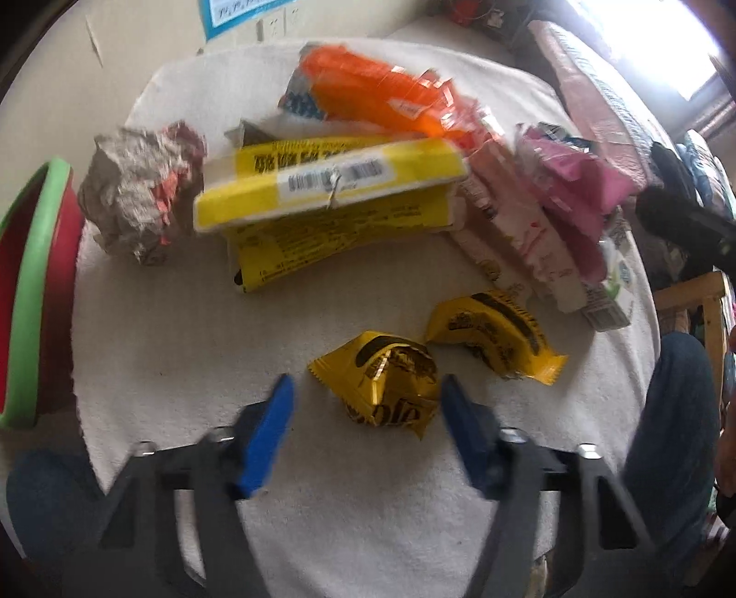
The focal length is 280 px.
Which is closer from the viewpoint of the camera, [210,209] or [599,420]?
[210,209]

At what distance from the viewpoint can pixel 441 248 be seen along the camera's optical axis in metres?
0.164

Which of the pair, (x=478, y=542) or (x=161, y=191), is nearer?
(x=161, y=191)

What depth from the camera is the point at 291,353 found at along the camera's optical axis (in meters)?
0.137

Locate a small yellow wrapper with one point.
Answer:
[387,382]

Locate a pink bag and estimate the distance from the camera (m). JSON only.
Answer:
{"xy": [566, 193], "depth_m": 0.102}

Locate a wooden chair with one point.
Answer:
(704, 304)

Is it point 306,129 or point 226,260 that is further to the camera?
point 306,129

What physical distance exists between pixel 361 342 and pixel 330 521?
10.2 cm

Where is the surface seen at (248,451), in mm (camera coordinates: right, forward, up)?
(-34, 68, -40)

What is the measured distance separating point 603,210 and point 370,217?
10.8 centimetres

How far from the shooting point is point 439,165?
0.355ft

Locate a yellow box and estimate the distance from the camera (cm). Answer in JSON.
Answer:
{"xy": [331, 182], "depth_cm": 10.0}

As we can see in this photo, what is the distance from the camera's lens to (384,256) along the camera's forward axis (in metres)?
0.156

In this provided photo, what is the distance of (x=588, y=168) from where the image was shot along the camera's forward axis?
86 millimetres

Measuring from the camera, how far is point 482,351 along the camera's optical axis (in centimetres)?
14.5

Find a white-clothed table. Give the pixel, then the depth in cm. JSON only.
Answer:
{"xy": [175, 331], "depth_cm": 12.5}

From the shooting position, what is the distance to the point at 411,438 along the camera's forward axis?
0.453 ft

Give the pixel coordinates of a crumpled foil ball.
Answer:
[138,189]

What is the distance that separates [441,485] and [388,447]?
0.042 meters

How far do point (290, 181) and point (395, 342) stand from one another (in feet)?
0.248

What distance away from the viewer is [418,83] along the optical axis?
0.388ft

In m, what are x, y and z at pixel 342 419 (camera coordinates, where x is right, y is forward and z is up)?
(-0.013, 0.134, -0.055)
